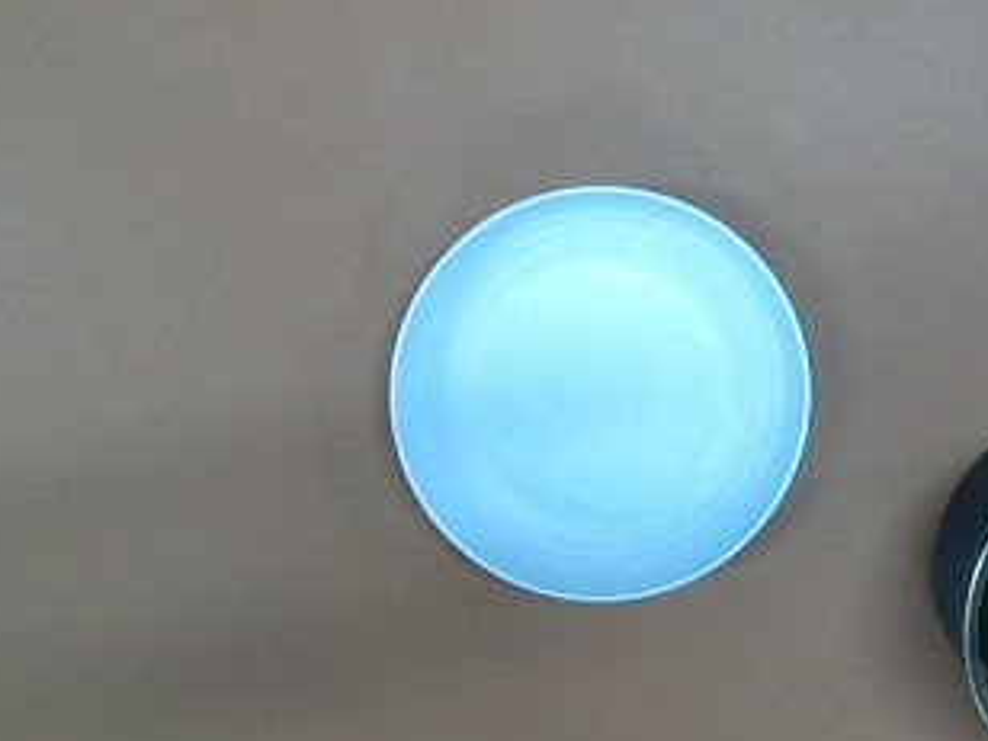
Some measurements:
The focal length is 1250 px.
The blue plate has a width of 0.199 meters.
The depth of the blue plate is 0.608 meters.
